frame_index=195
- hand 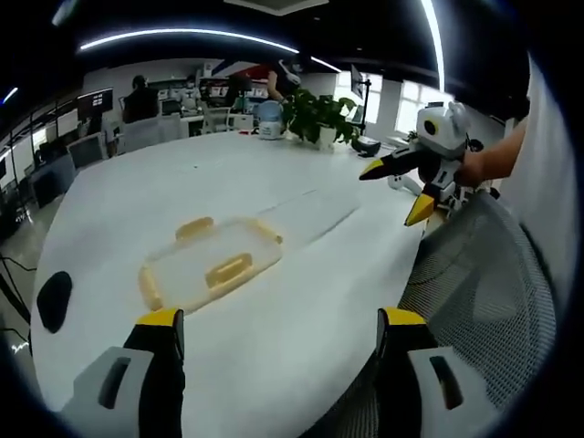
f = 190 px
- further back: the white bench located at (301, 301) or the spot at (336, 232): The spot at (336, 232)
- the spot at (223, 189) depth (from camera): 418 millimetres
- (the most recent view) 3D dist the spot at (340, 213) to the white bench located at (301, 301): 224 millimetres
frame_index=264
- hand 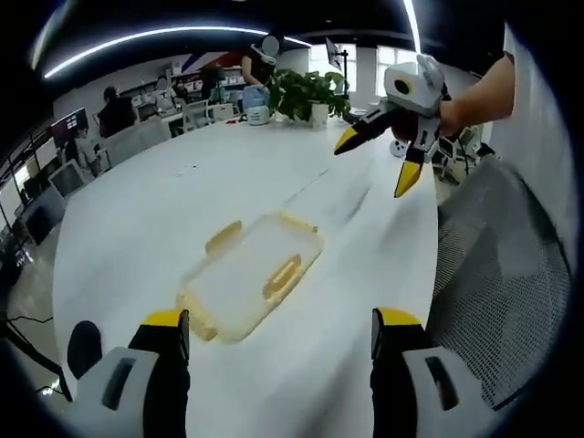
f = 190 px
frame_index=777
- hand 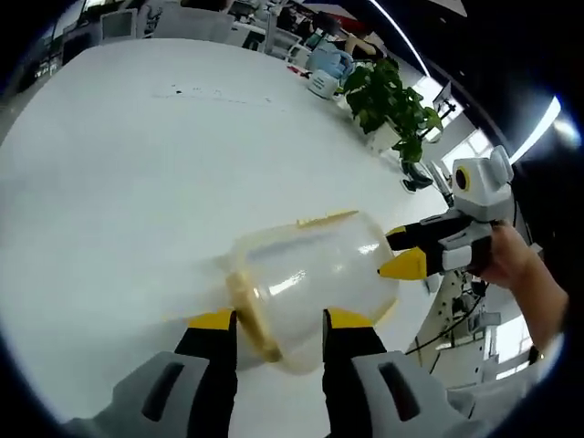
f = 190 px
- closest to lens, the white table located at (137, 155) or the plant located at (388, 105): The white table
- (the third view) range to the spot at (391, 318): 261 millimetres
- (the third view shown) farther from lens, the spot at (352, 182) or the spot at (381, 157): The spot at (381, 157)
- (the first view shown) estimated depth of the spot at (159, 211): 321 millimetres
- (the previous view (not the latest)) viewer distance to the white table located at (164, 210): 335 millimetres
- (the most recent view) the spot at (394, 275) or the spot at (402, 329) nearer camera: The spot at (394, 275)
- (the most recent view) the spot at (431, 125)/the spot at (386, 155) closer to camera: The spot at (431, 125)
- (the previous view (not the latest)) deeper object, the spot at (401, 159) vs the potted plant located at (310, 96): The potted plant located at (310, 96)
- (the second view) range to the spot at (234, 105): 3096 millimetres
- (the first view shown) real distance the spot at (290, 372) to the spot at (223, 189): 382 millimetres
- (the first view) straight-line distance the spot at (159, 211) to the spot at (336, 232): 340 millimetres
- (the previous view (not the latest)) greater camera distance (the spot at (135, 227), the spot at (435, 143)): The spot at (135, 227)
